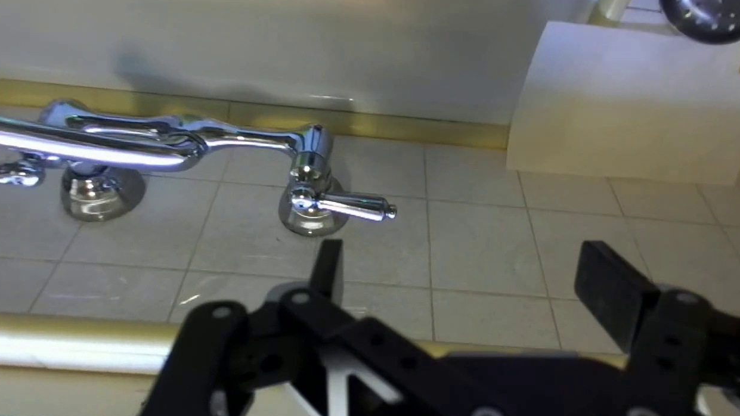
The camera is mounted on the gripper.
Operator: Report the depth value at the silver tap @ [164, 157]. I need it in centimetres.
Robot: 34.2 centimetres
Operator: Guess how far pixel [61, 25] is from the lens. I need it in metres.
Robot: 0.482 metres
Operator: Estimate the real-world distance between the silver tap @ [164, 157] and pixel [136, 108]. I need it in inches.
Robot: 9.2 inches
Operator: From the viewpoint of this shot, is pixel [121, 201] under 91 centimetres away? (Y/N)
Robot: Y
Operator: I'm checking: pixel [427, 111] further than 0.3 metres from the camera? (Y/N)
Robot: Y
